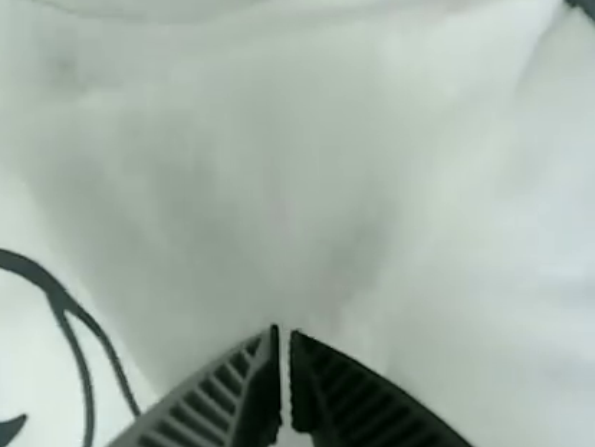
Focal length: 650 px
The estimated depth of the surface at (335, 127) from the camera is 14.0 centimeters.
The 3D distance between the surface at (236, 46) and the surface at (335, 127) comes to 2.7 centimeters.
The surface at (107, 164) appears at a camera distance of 15.2 centimeters.
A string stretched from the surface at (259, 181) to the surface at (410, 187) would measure 3.4 centimeters.
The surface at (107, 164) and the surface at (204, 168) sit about 2.3 centimeters from each other.
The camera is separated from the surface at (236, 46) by 14.1 centimeters.
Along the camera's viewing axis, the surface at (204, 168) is 14.8 centimeters out.
